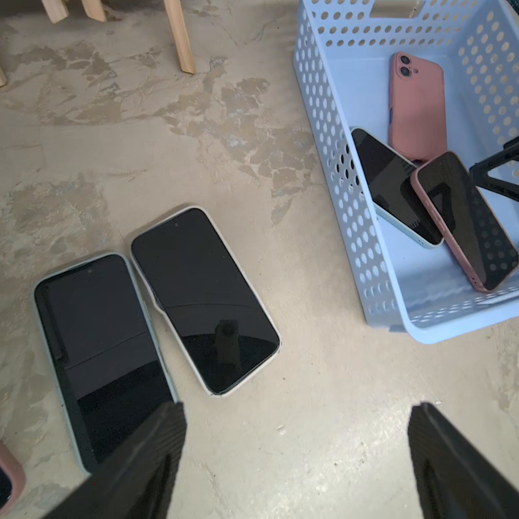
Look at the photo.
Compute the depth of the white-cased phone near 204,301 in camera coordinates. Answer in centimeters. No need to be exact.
roughly 25 cm

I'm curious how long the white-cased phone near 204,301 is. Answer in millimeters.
roughly 147 mm

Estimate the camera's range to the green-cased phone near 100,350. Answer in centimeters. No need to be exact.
roughly 22 cm

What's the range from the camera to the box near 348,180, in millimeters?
roughly 262 mm

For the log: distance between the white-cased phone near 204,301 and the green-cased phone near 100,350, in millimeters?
roughly 81 mm

